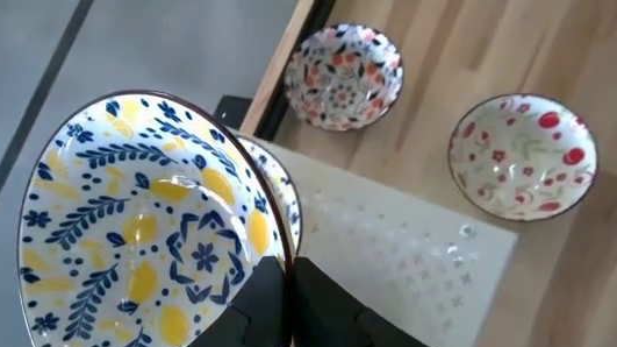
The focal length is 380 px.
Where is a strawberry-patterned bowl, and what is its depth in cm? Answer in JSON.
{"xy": [522, 147], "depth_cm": 37.6}
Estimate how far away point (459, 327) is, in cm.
24.1
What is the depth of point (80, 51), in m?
1.637
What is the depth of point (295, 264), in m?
0.099
